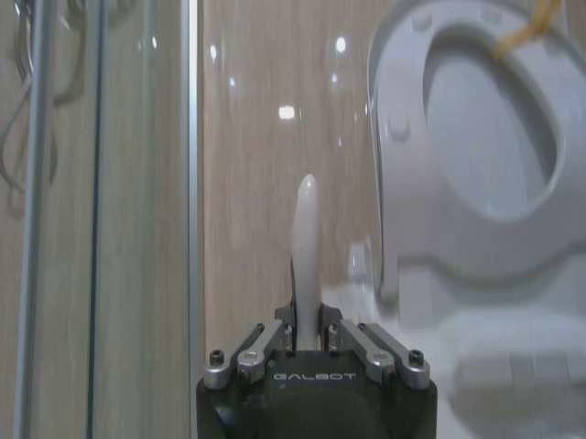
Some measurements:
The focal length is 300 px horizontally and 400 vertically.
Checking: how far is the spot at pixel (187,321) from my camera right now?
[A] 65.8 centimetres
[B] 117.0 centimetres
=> A
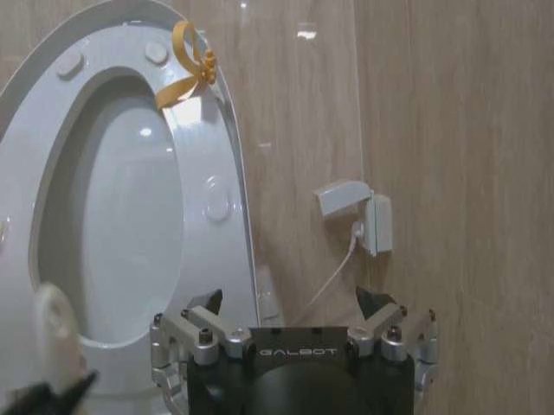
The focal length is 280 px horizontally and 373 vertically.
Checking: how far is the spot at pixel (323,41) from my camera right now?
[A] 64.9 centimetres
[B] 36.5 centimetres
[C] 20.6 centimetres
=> A
